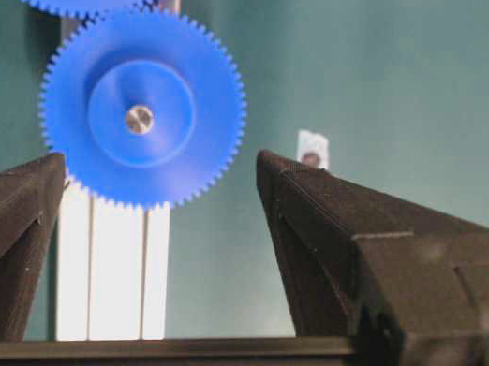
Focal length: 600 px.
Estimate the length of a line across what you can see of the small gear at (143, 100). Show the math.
True size ≈ 9.7 cm
Opposite edges: (143, 13), (143, 206)
Size in pixels = 206 - 13 = 193 px
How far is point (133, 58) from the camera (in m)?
0.29
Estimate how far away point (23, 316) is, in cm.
13.3
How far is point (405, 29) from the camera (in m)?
0.34
